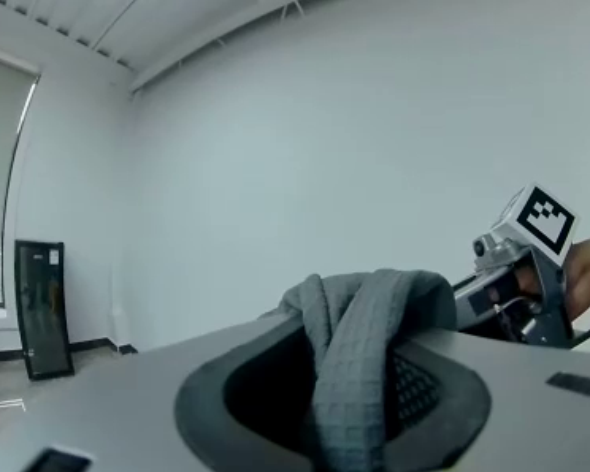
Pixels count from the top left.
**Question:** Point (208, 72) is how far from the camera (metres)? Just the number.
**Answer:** 1.60

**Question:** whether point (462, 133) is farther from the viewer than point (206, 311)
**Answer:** nope

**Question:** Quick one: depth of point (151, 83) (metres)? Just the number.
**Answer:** 2.08

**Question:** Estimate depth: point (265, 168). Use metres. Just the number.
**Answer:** 1.30

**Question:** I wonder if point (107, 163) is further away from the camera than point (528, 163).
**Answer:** yep

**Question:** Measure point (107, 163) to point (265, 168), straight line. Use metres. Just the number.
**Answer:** 1.87

